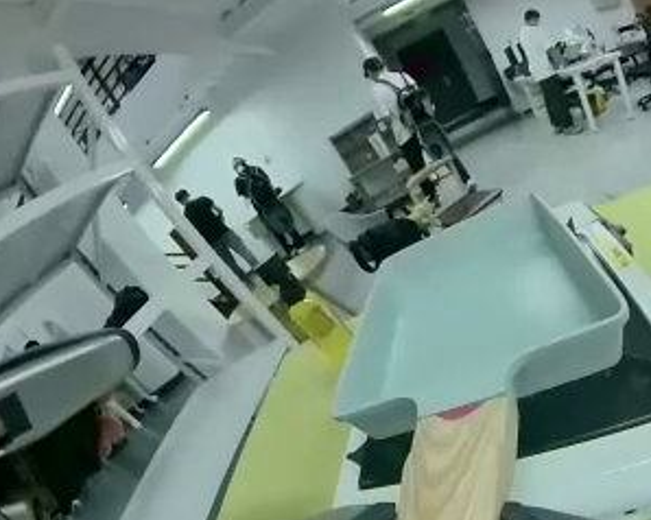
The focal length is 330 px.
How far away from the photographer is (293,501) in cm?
33.7

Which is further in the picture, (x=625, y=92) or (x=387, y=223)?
(x=625, y=92)

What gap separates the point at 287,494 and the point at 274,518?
3.4 centimetres

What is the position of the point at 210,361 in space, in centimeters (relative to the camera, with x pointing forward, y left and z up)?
(157.4, 55.8, -45.1)

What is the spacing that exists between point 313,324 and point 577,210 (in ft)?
1.055

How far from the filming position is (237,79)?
15.187 feet

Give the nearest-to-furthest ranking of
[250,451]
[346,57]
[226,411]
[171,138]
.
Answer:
[250,451] < [226,411] < [346,57] < [171,138]

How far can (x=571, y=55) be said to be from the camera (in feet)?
10.251

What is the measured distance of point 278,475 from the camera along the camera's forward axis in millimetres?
395

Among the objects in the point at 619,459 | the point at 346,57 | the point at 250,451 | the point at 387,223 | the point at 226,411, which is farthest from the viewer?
the point at 346,57

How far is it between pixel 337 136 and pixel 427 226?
10.276ft

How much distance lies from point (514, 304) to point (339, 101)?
15.632 feet

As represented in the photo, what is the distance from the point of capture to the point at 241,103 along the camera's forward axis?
4.741 meters

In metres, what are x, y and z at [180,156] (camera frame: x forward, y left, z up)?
(5.153, 2.167, 1.549)

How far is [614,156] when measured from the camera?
7.020 ft

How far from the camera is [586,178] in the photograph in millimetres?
2123

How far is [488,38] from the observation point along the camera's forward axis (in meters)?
5.092

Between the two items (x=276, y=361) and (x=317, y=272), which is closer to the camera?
(x=276, y=361)

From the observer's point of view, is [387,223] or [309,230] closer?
[387,223]

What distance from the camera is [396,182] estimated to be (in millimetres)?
4538

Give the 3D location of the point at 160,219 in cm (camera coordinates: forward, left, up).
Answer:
(465.8, 221.0, 58.6)

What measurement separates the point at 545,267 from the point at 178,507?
1174mm

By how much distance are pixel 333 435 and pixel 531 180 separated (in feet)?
10.202
